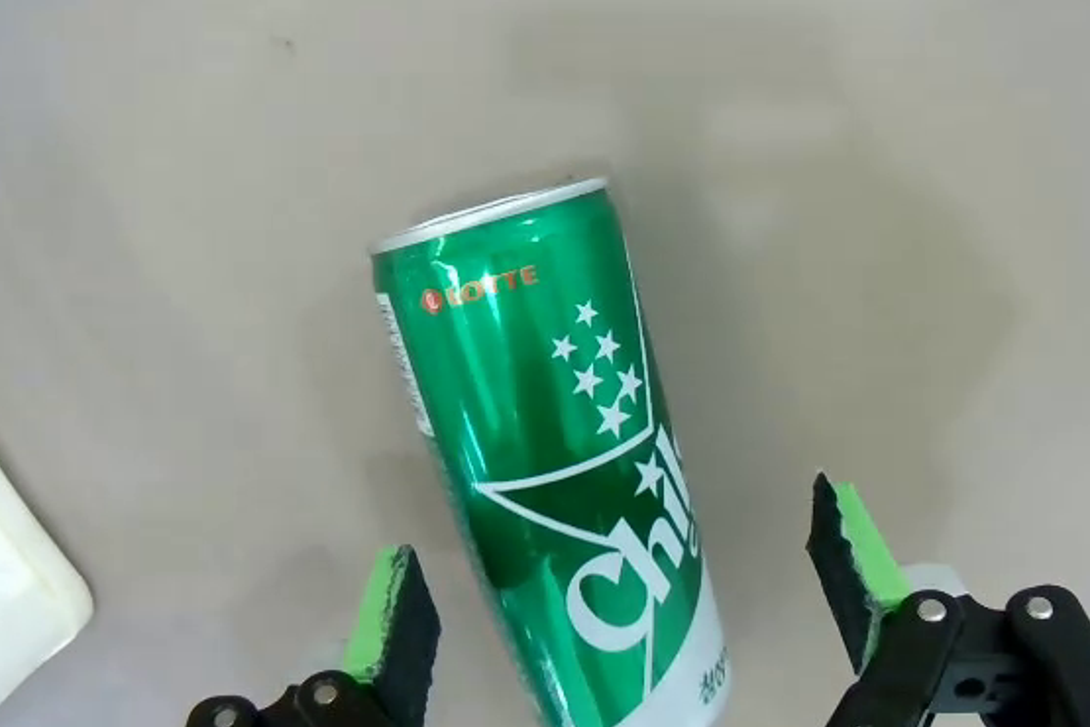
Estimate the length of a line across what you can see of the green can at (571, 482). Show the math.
Physical size ≈ 4.6 cm
Edge pixels: (456, 512), (678, 455)
Size in the image = √((678 − 456)² + (512 − 455)²) = 229 px
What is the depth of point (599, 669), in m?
0.14
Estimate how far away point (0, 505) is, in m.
0.19
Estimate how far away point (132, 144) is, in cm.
17.0
